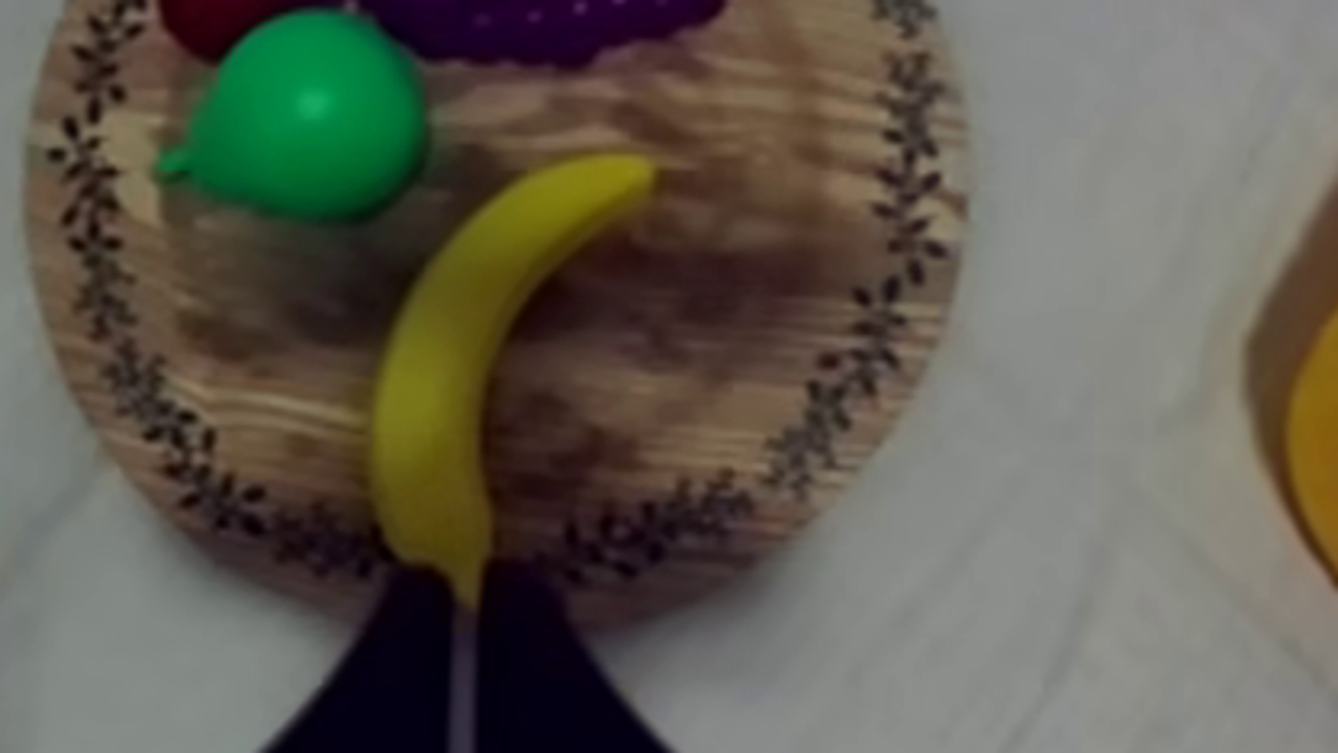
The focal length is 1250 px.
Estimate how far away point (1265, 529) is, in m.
0.38
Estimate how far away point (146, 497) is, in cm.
37.6
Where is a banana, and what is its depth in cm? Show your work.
Location: (570, 201)
Opposite edges: (397, 554), (562, 166)
Size in the image = √((562 − 397)² + (554 − 166)²) = 422 px
Real size ≈ 12.1 cm
Distance = focal length × real size ÷ size in the image = 1250 × 12.1 ÷ 422 = 35.8 cm
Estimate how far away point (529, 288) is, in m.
0.36
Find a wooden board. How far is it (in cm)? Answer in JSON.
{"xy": [712, 365], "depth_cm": 38.0}
